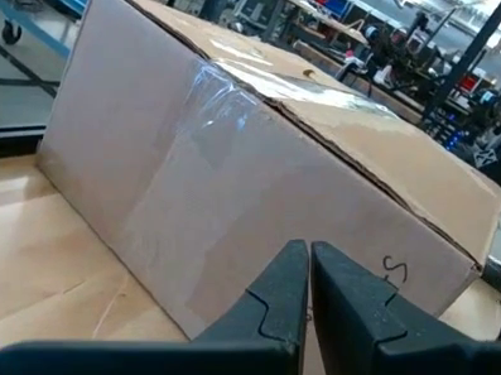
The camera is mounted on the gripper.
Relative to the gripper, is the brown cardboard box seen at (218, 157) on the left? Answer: Yes.
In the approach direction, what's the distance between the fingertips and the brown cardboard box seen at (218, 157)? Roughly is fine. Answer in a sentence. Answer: The brown cardboard box seen at (218, 157) lies ahead of the gripper tips, along the gripper axis, by 15 cm.
